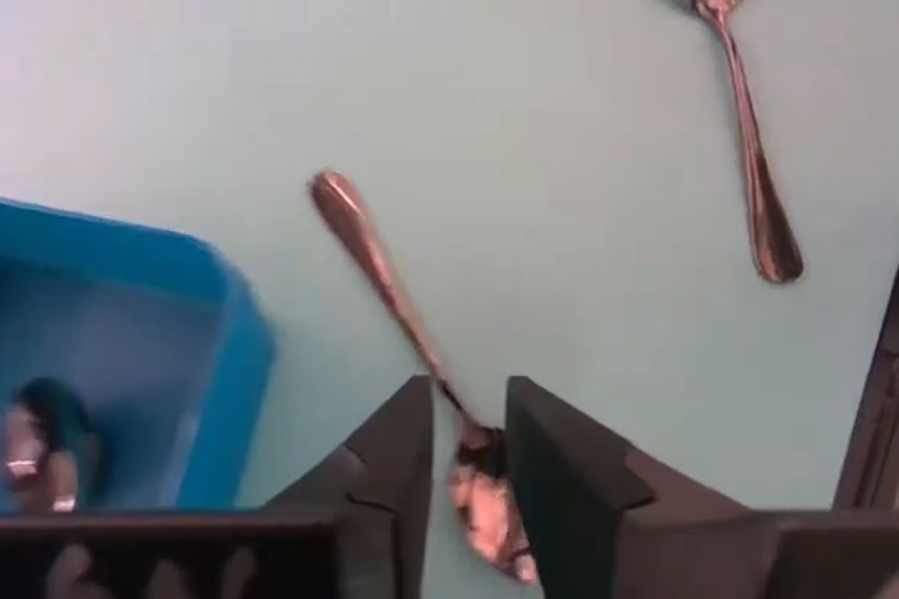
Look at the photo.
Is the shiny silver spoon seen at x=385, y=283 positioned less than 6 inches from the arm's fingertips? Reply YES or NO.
YES

